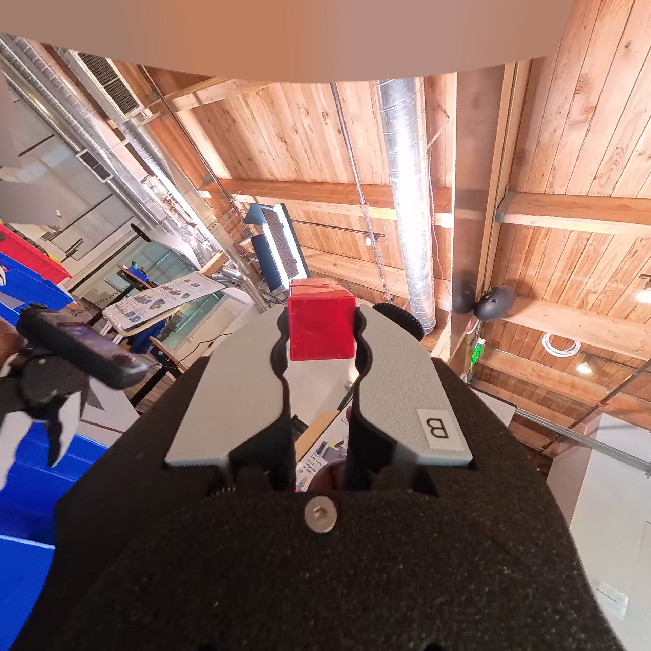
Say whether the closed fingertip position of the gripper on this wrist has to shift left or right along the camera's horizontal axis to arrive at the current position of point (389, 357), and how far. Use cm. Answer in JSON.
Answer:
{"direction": "right", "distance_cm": 2.4}

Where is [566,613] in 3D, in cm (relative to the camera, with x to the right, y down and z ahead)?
(3.6, 4.3, 4.1)

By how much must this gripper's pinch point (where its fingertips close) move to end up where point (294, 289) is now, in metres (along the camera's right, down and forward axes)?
(-0.014, -0.010, -0.003)

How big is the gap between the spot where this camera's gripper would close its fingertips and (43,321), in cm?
30.2

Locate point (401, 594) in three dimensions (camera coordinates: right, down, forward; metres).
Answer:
(0.012, 0.041, 0.041)

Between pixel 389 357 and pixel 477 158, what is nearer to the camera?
pixel 389 357

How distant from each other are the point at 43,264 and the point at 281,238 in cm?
143.7

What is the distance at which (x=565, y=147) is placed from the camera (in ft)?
6.138

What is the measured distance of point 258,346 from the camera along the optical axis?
98mm

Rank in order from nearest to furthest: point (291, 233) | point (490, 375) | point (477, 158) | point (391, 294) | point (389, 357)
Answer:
point (389, 357) < point (291, 233) < point (477, 158) < point (391, 294) < point (490, 375)

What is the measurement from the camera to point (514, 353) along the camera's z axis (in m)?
3.902

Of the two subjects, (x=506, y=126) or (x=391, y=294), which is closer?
(x=506, y=126)

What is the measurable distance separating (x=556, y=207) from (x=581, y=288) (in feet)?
3.383

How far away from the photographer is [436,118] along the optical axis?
217.4 centimetres

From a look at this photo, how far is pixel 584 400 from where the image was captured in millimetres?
3365

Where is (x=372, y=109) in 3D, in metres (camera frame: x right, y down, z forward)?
(0.419, -1.916, 2.417)

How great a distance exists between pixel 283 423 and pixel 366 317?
0.195 ft

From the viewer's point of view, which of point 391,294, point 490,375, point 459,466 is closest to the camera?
point 459,466

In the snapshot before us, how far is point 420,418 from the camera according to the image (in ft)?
0.239

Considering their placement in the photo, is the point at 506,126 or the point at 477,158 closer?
the point at 477,158

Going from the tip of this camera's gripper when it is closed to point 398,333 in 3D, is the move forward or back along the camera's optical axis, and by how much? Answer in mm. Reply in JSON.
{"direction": "back", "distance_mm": 38}

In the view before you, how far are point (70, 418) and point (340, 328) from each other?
38.1cm

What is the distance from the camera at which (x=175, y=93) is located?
11.252ft

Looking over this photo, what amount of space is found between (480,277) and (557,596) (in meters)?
3.013

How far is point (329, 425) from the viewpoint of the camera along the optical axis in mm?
588

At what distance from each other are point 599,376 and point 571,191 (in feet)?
8.193

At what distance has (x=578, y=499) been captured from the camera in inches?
131.97
